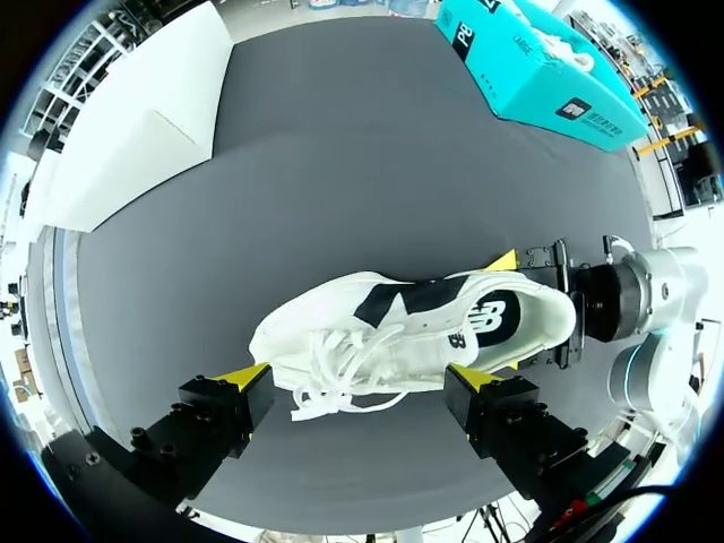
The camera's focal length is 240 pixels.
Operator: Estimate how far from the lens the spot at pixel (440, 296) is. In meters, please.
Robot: 0.169 m
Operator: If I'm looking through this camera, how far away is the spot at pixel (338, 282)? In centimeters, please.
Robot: 23.5 cm
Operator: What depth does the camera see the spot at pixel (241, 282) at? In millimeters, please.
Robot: 246 mm
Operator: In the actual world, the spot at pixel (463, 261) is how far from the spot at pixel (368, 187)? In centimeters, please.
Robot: 13.3 cm
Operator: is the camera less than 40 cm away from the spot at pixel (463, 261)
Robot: Yes
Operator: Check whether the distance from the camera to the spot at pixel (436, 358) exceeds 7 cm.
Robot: Yes
